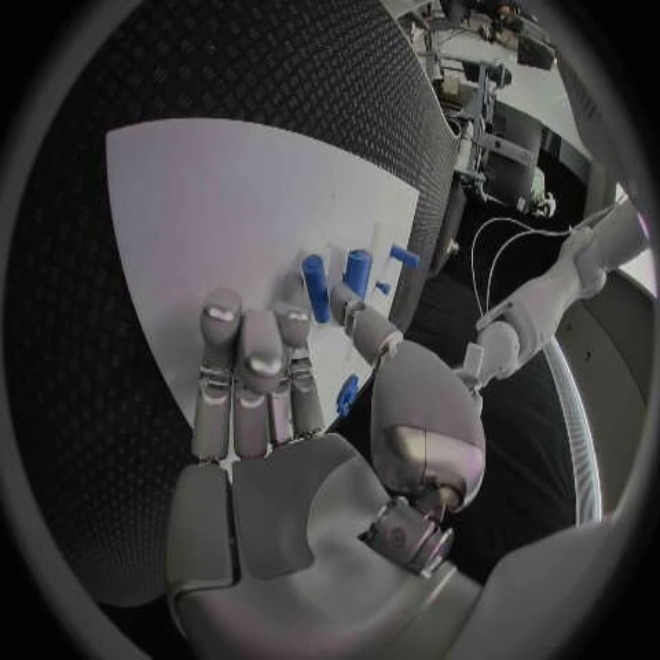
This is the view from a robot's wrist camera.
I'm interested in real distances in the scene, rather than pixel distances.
How much distance lies between the spot at pixel column 255, row 267 and the spot at pixel column 241, row 259, point to point? 11mm
I'd like the distance from the camera to the spot at pixel column 255, row 267. 110mm
Report the point-to-point distance between the spot at pixel column 226, row 219 and the spot at pixel column 325, row 134. 87mm
Check if the spot at pixel column 216, row 201 is closer to camera than the spot at pixel column 241, row 259. yes
